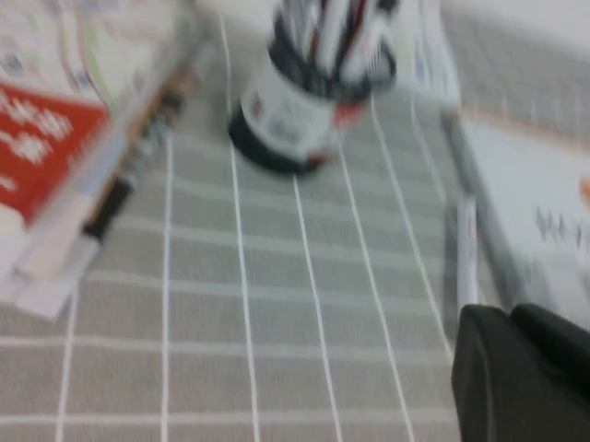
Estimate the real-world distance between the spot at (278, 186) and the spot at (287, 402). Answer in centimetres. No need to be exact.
Roughly 16cm.
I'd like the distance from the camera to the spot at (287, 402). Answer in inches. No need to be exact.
Looks like 12in.
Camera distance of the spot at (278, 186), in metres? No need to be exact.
0.40m or so.
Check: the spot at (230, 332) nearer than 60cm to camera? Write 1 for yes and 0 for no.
1
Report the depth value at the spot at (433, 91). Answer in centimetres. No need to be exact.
I'd estimate 56cm.
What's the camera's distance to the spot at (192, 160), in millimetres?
377mm, roughly.
